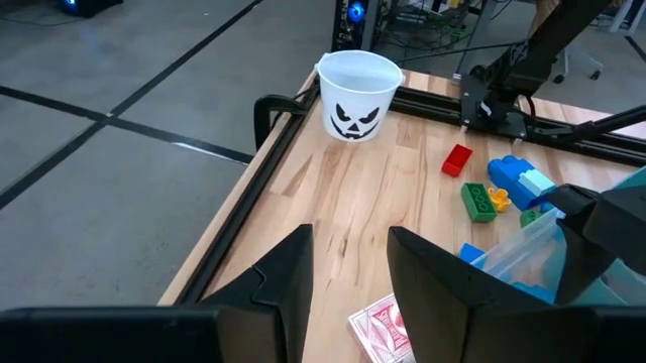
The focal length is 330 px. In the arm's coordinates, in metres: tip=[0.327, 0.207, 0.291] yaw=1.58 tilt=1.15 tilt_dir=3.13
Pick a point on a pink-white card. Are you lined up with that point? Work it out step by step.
Pink-white card: pixel (375, 323)
Where the gripper would land if it went straight down: below the picture
Offset right in the picture ≈ 0.054 m
Offset up in the picture ≈ 0.091 m
Picture right, in the arm's axes = (cos(yaw), sin(yaw)) = (cos(1.58), sin(1.58)) = (-0.009, 1.000)
Picture up, in the arm's axes = (-sin(yaw), cos(yaw)) = (-1.000, -0.009)
Move = offset right × picture right + offset up × picture up = 0.054 × (-0.009, 1.000) + 0.091 × (-1.000, -0.009) = (-0.091, 0.053) m
Goal = tip + move = (0.327, 0.207) + (-0.091, 0.053) = (0.236, 0.260) m
Distance to move = √((-0.091)² + 0.053²) = 0.105 m
Lined up (within 0.02 m)? 0.105 ≥ 0.02, so no
